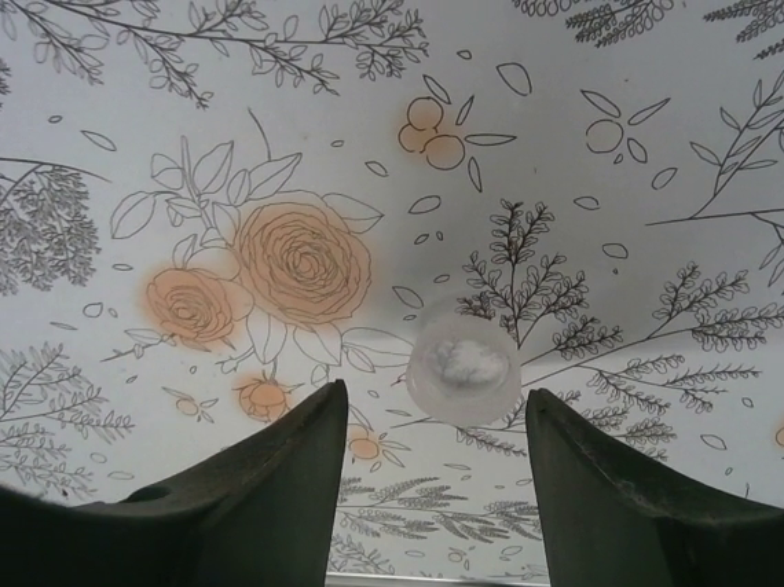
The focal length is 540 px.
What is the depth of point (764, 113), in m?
0.116
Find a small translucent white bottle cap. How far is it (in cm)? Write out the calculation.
Pixel: (462, 371)
Endpoints: (410, 357), (521, 385)
Size in the image = √((521 − 410)² + (385 − 357)²) = 114 px
Physical size ≈ 3.5 cm
Depth = focal length × physical size ÷ size in the image = 540 × 3.5 ÷ 114 = 16.6 cm
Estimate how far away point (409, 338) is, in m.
0.161
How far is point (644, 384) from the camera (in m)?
0.160
